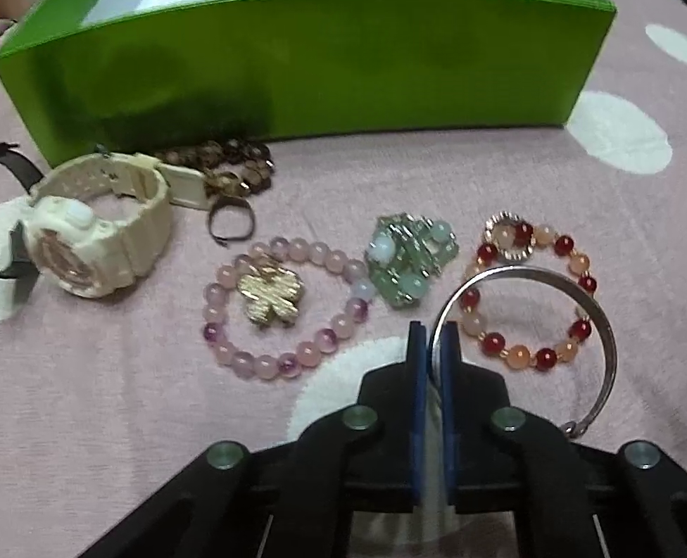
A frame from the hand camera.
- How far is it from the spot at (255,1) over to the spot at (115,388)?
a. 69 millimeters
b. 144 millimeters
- b. 144 millimeters
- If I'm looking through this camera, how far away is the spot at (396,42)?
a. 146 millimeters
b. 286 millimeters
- a. 146 millimeters
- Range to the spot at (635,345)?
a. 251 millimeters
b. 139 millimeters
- b. 139 millimeters
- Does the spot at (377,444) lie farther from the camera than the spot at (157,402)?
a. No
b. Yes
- a. No
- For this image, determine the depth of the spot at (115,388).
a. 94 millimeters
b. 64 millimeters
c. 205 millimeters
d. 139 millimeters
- d. 139 millimeters
